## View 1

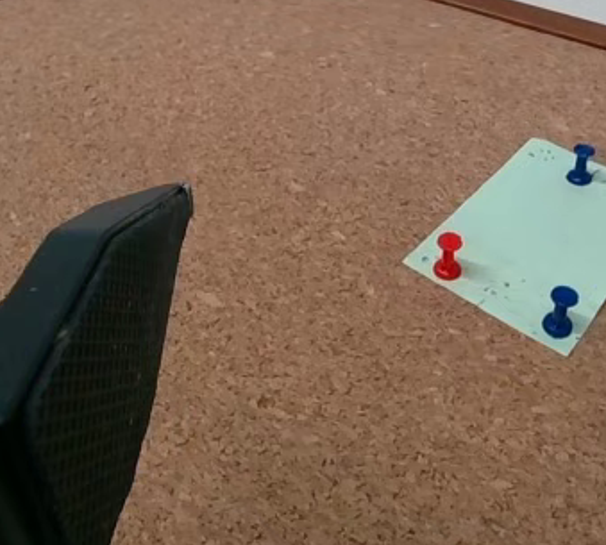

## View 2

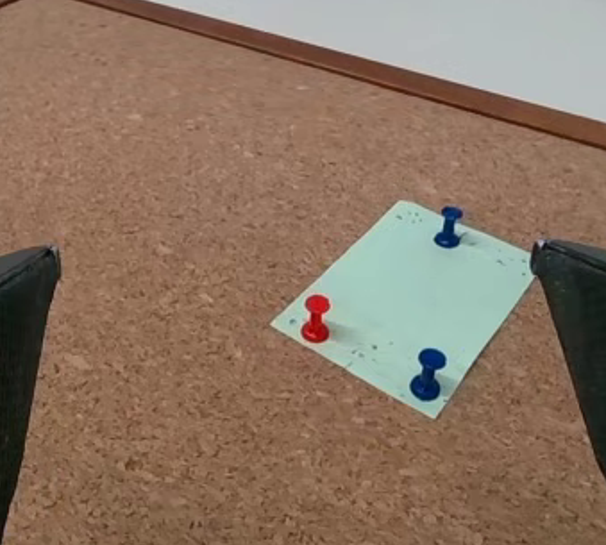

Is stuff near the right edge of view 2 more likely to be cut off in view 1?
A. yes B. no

A

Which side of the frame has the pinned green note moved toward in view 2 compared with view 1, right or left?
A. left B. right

A

